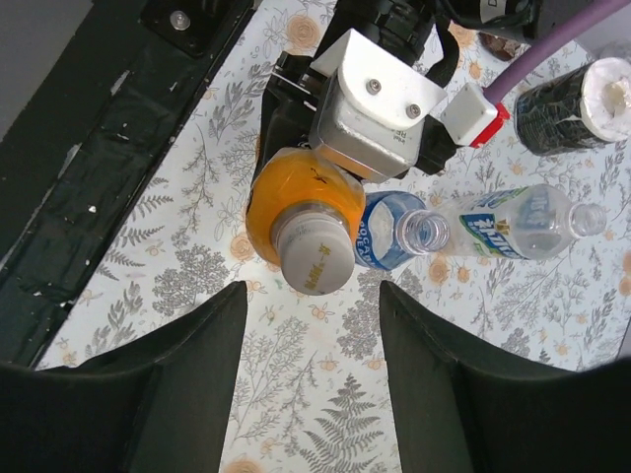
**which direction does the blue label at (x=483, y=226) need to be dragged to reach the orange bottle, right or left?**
Left

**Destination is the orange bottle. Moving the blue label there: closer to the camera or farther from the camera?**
Closer

